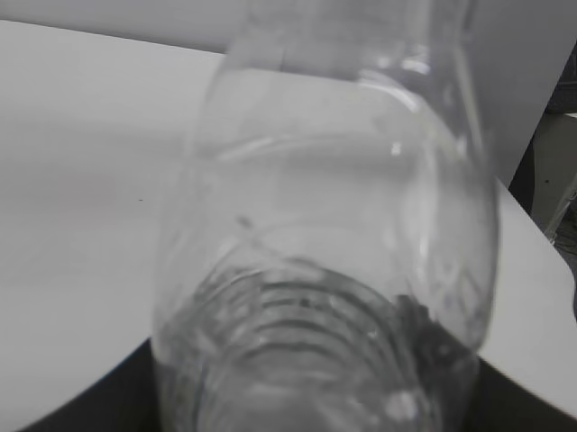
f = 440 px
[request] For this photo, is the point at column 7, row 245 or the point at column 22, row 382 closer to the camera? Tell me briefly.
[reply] That would be the point at column 22, row 382.
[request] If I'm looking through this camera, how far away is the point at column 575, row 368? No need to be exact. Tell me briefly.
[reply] About 0.21 metres from the camera.
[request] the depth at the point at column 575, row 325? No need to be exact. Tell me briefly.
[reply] I'd say 0.23 metres.
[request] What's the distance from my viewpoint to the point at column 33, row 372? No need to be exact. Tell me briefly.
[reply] Looks like 0.16 metres.
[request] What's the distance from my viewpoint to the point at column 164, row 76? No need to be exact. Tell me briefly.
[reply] Approximately 0.45 metres.
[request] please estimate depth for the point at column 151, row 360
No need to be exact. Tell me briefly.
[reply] Close to 0.09 metres.
